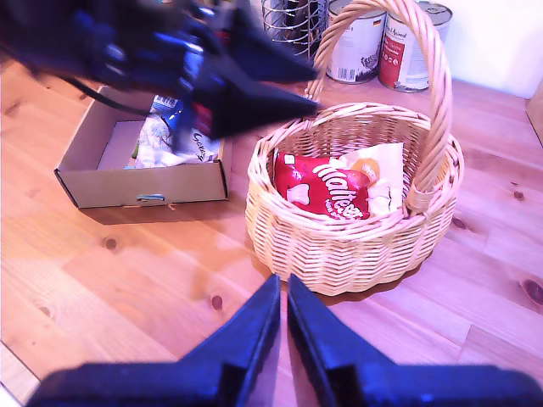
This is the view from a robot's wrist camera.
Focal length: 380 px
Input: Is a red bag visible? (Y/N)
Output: Y
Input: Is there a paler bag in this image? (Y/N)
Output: Y
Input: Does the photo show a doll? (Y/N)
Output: N
